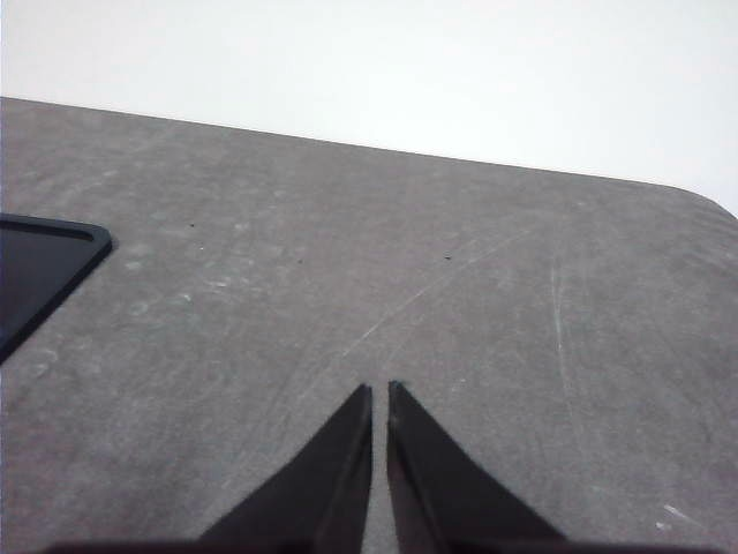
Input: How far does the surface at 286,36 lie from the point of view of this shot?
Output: about 25.0 inches
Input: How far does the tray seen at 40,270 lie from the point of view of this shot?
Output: about 14.2 inches
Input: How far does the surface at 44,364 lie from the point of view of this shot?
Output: about 11.5 inches
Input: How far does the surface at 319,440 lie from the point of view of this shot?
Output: about 3.7 inches
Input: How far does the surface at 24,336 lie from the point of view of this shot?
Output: about 12.1 inches
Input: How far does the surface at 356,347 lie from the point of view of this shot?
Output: about 13.4 inches
